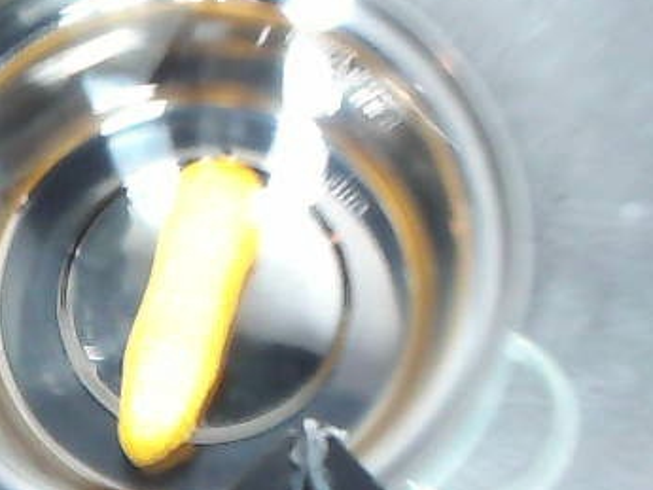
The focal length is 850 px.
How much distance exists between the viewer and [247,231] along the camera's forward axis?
363mm

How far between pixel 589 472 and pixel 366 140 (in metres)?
0.205

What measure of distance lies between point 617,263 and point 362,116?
182 mm

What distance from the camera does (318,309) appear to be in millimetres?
406

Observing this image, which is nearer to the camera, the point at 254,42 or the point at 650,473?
the point at 254,42

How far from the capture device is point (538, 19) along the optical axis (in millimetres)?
507

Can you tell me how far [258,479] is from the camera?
106 mm

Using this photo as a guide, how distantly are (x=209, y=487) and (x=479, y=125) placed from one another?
0.618 feet

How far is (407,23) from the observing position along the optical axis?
13.23 inches

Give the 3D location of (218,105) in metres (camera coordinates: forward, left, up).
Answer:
(0.395, 0.050, 0.064)

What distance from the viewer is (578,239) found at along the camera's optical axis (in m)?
0.468

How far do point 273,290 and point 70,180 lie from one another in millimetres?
107

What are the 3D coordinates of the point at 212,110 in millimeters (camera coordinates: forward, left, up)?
(397, 52, 62)

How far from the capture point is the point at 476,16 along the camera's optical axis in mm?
504

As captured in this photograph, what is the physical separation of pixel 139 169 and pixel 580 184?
0.240 m

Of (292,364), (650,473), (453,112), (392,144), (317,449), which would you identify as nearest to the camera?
(317,449)

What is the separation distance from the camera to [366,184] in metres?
0.394

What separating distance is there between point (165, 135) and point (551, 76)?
230mm

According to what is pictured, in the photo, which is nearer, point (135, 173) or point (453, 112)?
point (453, 112)

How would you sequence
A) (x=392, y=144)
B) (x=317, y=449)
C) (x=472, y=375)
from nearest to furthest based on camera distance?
(x=317, y=449)
(x=472, y=375)
(x=392, y=144)

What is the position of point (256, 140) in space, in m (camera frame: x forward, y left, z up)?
(0.399, 0.033, 0.048)

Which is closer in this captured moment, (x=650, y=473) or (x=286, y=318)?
(x=286, y=318)

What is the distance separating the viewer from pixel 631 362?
44.9 centimetres
